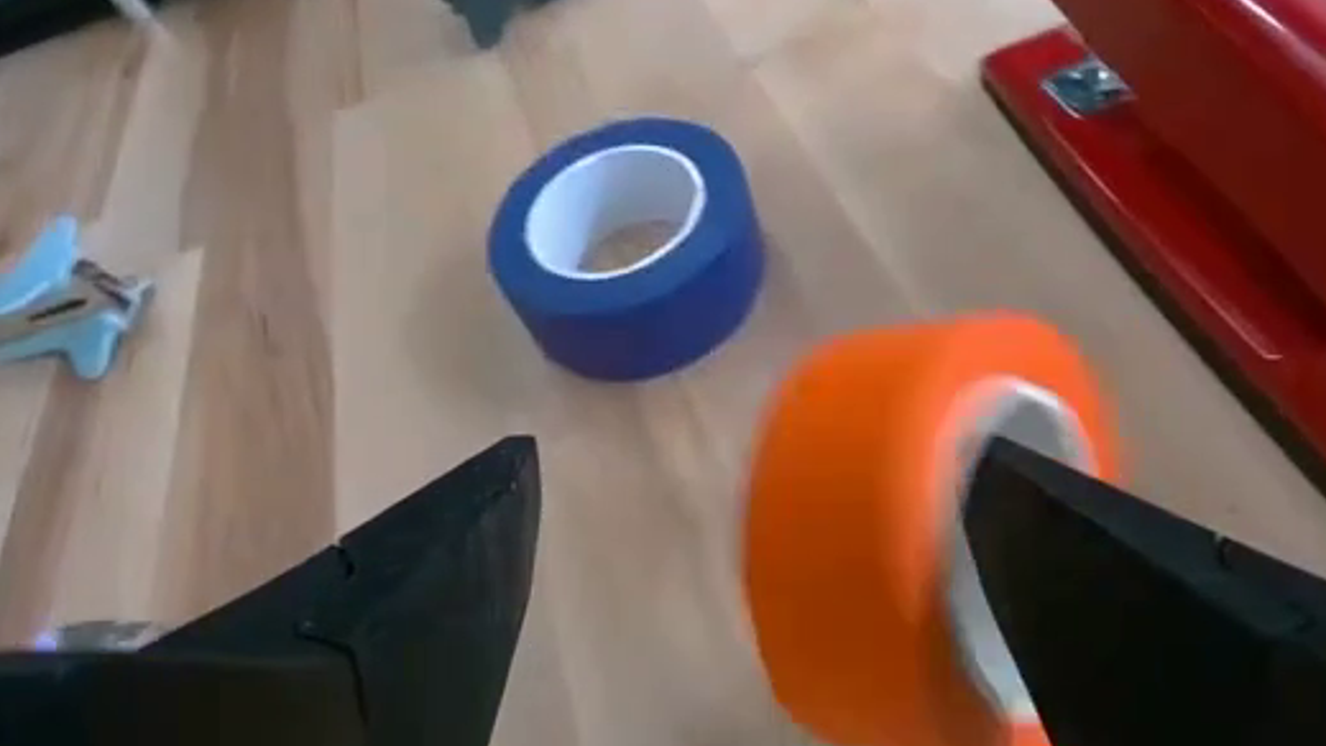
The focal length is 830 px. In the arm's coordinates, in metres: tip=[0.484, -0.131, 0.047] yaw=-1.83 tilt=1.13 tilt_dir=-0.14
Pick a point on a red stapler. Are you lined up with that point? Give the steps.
Red stapler: at (1245, 111)
Where the gripper would land if it went straight down: (761, 469)
Offset right in the picture: about 0.085 m
Offset up in the picture: about 0.058 m
Picture right, in the arm's axes = (cos(yaw), sin(yaw)) = (cos(-1.83), sin(-1.83)) = (-0.256, -0.967)
Picture up, in the arm's axes = (-sin(yaw), cos(yaw)) = (0.967, -0.256)
Move = offset right * picture right + offset up * picture up = 0.085 * (-0.256, -0.967) + 0.058 * (0.967, -0.256) = (0.034, -0.097) m
Target = tip + move = (0.484, -0.131) + (0.034, -0.097) = (0.518, -0.228) m
Distance to move = sqrt(0.034^2 + (-0.097)^2) = 0.103 m
Lined up (within 0.02 m)? 0.103 >= 0.02, so no
